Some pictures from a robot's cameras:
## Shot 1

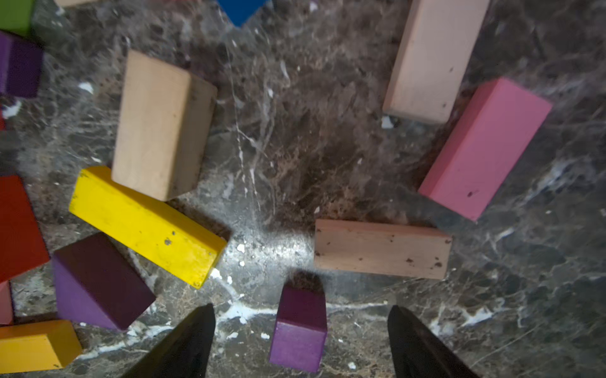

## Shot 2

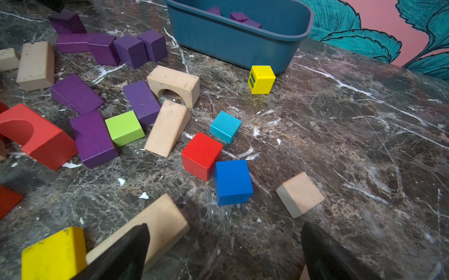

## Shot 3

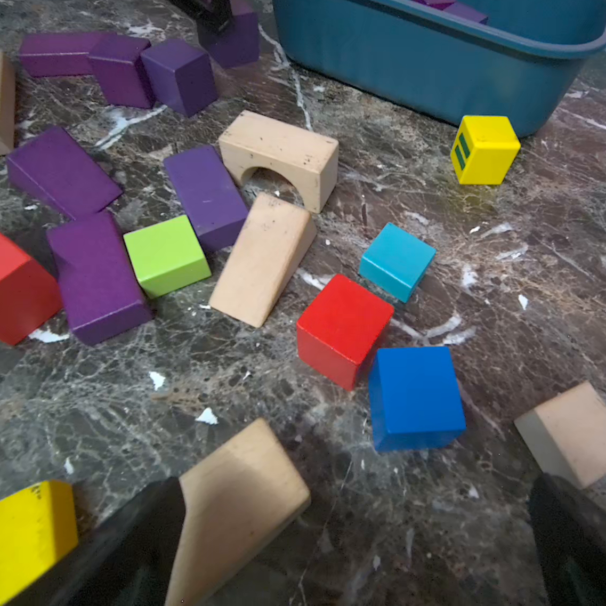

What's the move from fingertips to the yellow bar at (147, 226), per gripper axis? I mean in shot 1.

9.3 centimeters left, then 1.5 centimeters up, then 4.3 centimeters forward.

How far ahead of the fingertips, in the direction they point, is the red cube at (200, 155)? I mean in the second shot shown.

6.3 centimeters.

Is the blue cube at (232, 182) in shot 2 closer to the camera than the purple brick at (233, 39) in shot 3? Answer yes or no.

Yes.

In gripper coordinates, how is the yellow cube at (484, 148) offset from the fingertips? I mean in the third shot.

7.8 centimeters right, then 6.5 centimeters up, then 16.5 centimeters forward.

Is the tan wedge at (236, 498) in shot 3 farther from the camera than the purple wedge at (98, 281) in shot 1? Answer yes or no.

No.

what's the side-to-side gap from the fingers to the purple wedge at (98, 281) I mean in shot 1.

12.8 centimeters left.

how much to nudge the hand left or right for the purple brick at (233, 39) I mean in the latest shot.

8.0 centimeters left.

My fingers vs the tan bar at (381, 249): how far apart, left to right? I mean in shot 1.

4.6 centimeters right.

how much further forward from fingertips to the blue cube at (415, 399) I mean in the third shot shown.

3.8 centimeters.

